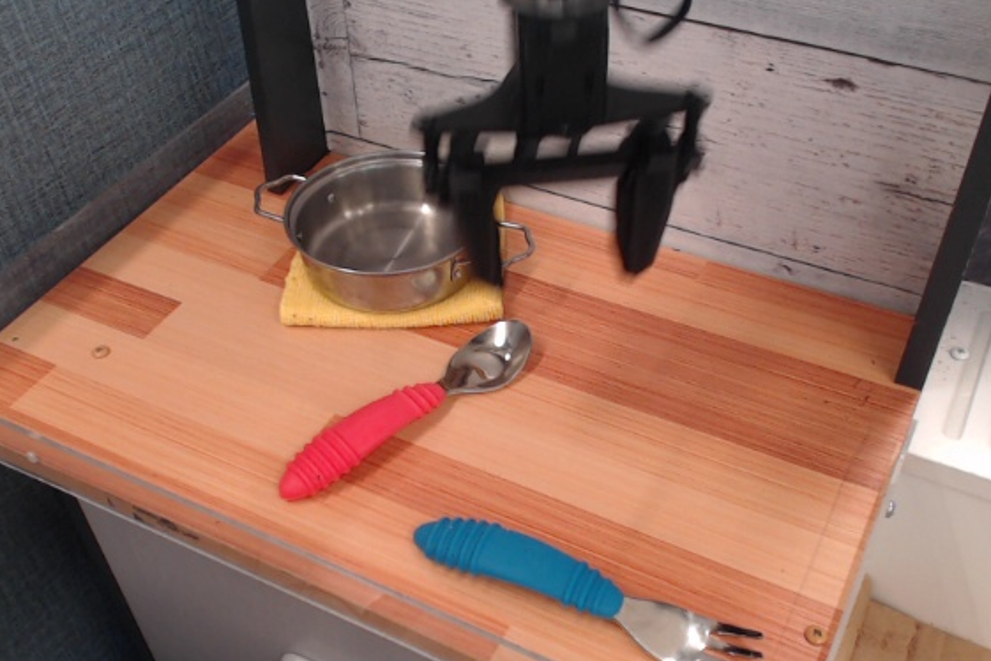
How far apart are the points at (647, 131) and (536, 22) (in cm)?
7.2
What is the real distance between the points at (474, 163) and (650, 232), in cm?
7.2
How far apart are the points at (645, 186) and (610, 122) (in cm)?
2.7
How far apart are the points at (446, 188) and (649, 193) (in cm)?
7.3
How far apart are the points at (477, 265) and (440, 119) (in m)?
0.06
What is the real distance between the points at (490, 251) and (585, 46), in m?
0.08
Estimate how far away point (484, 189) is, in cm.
37.7
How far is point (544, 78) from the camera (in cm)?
35.3
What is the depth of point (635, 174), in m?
0.39
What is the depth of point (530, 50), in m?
0.35
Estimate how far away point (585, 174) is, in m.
0.39
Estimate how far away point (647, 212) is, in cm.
39.3
